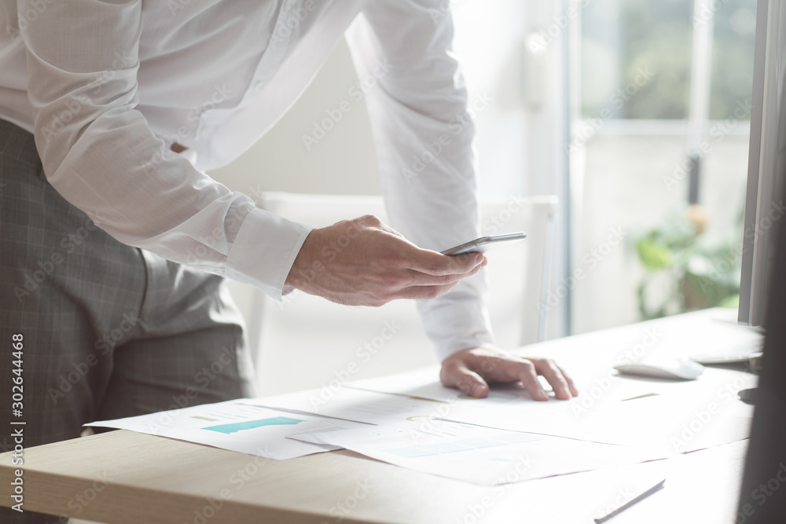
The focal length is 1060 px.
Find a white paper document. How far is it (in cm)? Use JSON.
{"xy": [469, 448], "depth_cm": 83.1}
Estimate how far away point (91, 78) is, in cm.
94.9
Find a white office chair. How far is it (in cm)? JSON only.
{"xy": [395, 324], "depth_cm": 152.7}
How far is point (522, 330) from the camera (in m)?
1.532
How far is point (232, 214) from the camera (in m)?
0.954
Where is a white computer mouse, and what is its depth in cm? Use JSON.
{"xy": [663, 368], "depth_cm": 111.8}
